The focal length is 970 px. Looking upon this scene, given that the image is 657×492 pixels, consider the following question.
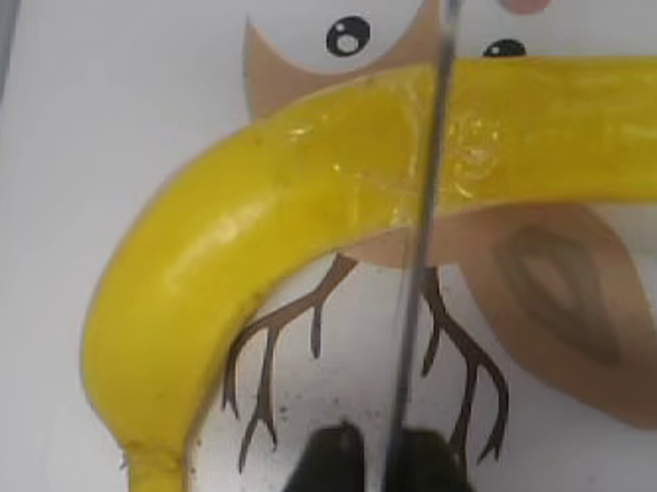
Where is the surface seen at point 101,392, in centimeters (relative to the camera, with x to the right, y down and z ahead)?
(-4.9, 3.2, 21.2)

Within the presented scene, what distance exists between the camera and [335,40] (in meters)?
0.237

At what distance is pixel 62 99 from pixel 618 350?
0.485ft

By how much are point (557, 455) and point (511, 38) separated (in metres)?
0.100

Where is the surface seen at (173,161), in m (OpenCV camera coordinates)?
(-0.038, -0.021, 0.239)

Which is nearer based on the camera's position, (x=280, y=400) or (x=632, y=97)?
(x=632, y=97)

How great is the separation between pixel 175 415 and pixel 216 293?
0.032 metres

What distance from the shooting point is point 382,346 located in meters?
0.232

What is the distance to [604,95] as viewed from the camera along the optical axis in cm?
20.0

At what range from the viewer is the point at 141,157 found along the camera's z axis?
0.240 metres

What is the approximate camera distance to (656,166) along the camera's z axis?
0.656 ft

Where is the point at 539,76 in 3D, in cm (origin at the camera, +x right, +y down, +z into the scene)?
(4.4, -3.6, 20.2)

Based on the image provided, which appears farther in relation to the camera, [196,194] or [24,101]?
[24,101]

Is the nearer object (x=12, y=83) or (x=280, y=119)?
(x=280, y=119)

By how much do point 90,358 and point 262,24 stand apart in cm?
9.0

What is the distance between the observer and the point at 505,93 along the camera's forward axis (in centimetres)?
20.1

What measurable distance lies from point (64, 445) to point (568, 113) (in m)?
0.141

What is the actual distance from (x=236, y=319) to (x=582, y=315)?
0.270 ft

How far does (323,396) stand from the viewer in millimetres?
232

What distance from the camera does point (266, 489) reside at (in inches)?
9.15

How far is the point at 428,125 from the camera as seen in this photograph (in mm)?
201
